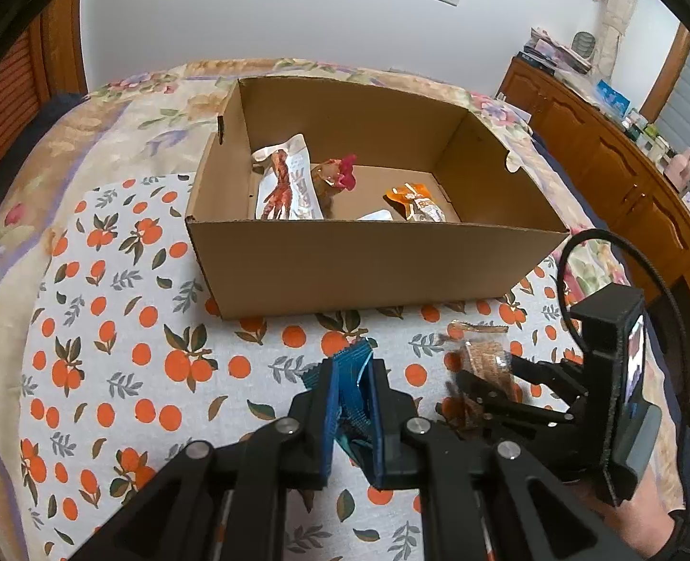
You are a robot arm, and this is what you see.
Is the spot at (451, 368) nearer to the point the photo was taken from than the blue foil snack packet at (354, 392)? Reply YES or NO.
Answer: NO
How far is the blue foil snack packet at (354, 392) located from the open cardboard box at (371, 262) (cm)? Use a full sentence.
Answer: The distance of the blue foil snack packet at (354, 392) from the open cardboard box at (371, 262) is about 10.4cm.
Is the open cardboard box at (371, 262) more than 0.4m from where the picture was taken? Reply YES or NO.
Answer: NO
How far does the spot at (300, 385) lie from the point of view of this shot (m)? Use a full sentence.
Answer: From the viewpoint of this photo, the spot at (300, 385) is 0.222m away.
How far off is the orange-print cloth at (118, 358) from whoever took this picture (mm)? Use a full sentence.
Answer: The depth of the orange-print cloth at (118, 358) is 195mm.
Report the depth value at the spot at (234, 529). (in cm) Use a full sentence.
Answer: Along the camera's viewing axis, the spot at (234, 529) is 4.0cm out.
